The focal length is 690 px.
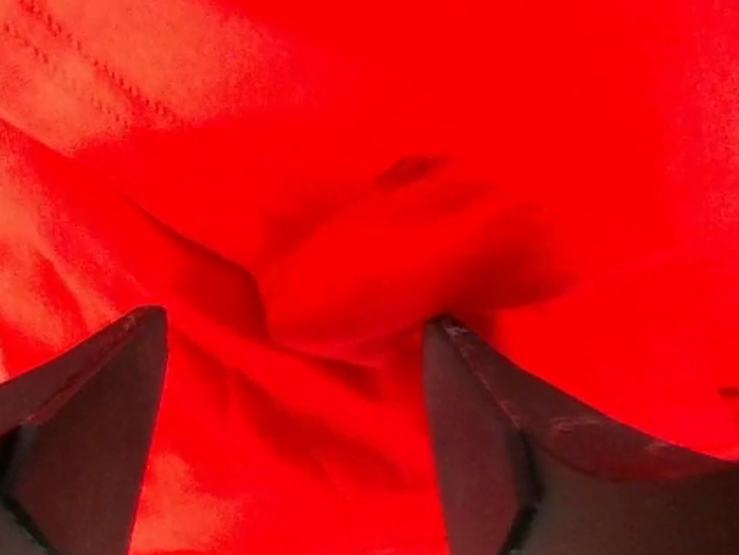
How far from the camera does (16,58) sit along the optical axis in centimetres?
13.1

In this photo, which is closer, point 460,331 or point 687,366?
point 460,331

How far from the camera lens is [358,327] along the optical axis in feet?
0.512

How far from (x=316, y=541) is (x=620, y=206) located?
12.5 centimetres

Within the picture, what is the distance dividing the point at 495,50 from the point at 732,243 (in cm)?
6.4

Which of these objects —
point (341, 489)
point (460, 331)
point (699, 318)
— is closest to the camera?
point (460, 331)

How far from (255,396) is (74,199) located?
0.216 feet

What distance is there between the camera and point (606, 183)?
5.54 inches

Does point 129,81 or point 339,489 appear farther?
point 339,489

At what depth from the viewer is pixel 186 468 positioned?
0.620 ft

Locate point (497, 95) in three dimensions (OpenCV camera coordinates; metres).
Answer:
(0.024, -0.035, 0.133)

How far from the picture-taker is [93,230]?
151 millimetres

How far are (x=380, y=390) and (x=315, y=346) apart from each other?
2.2 centimetres

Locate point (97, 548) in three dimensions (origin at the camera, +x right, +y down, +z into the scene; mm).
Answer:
(-44, 44, 110)

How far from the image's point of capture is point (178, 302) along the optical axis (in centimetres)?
16.0

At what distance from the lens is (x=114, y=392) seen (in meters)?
0.117

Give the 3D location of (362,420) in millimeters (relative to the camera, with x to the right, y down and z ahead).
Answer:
(-2, 36, 176)

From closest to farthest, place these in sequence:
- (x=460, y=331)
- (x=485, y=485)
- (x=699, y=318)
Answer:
(x=485, y=485) < (x=460, y=331) < (x=699, y=318)

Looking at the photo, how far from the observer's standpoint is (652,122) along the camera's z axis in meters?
0.134

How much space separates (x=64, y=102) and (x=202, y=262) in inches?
1.81

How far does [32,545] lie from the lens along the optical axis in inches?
3.35

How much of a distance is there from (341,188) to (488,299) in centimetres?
4.1

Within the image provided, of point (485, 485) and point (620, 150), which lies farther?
point (620, 150)
